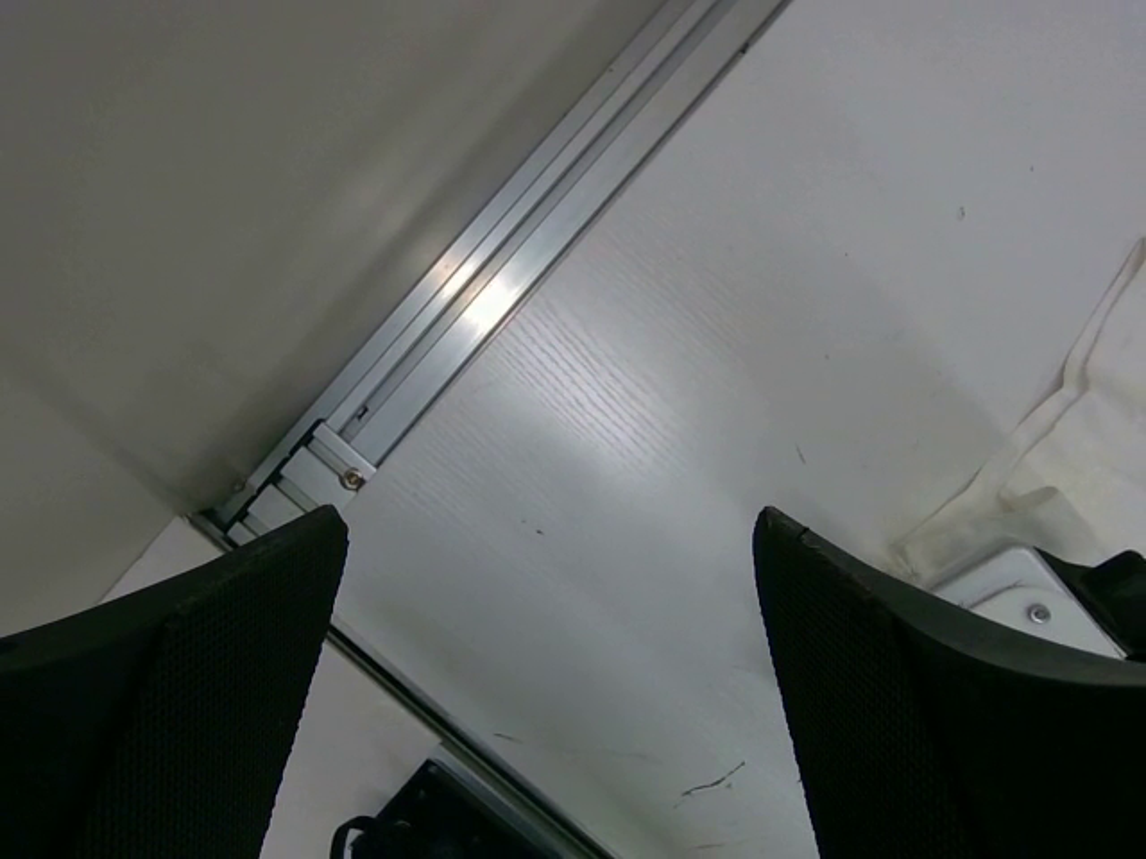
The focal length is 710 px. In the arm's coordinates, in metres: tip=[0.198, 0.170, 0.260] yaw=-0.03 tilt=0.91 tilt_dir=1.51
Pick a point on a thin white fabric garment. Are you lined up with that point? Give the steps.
Thin white fabric garment: at (1060, 491)
Going straight down, the gripper lands at: (547, 478)
Offset right in the image ≈ 0.301 m
Offset up in the image ≈ -0.005 m
Image right, in the arm's axes = (cos(yaw), sin(yaw)) = (cos(-0.03), sin(-0.03)) = (1.000, -0.030)
Image up, in the arm's axes = (-sin(yaw), cos(yaw)) = (0.030, 1.000)
Move = offset right × image right + offset up × image up = 0.301 × (1.000, -0.030) + (-0.005) × (0.030, 1.000) = (0.301, -0.014) m
New position = tip + move = (0.198, 0.170) + (0.301, -0.014) = (0.499, 0.156) m
Distance to move = √(0.301² + (-0.014)²) = 0.301 m
Lined up (within 0.02 m)? 0.301 ≥ 0.02, so no
